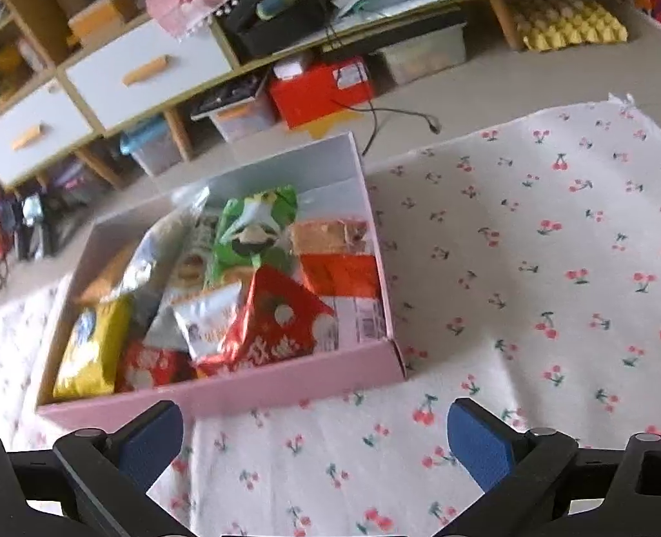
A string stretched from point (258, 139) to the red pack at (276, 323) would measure 96.0 centimeters.
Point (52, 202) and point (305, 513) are 127.1 centimeters apart.
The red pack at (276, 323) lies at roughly 25.2 centimeters from the camera.
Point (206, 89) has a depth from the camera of 109.6 centimeters.
